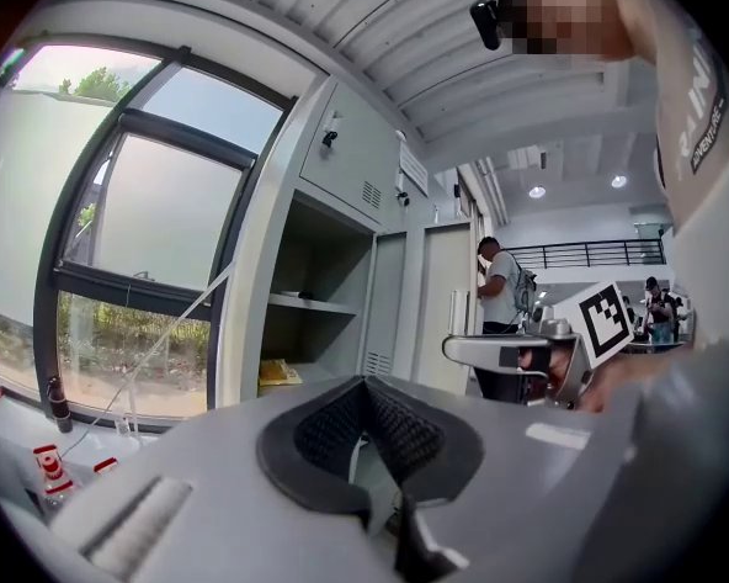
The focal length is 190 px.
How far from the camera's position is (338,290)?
0.594 metres

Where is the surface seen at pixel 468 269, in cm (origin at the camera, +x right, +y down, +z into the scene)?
(20.7, -4.4, 34.0)

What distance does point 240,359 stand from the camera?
0.268 meters

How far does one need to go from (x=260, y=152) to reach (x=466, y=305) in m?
1.271

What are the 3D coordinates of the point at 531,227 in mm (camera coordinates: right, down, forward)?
(5977, -2272, 5119)

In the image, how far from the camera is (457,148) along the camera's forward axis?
51.42 inches

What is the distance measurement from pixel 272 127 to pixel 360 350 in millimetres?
1403

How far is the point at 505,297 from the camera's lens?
1210 mm

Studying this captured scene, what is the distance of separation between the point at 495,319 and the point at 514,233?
21.786 ft

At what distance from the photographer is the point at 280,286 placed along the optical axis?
2.215 feet

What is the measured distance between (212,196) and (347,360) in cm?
104.4

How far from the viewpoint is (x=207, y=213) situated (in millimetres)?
739

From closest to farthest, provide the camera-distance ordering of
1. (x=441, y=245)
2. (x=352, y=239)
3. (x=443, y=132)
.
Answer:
(x=441, y=245), (x=352, y=239), (x=443, y=132)

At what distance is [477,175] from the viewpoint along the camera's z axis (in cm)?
398.2

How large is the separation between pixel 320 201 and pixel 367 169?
20.8 cm

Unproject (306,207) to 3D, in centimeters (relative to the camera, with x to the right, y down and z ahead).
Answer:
(-13.0, -18.6, 38.0)

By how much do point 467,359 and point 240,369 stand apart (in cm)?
32.6

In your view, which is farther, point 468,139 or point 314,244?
point 468,139

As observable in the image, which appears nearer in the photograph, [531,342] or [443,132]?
[531,342]

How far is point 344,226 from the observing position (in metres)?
0.462

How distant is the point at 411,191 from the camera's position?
63.5 centimetres

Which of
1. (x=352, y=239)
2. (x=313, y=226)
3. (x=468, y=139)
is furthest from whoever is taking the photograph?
(x=468, y=139)

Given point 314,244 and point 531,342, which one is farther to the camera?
point 314,244
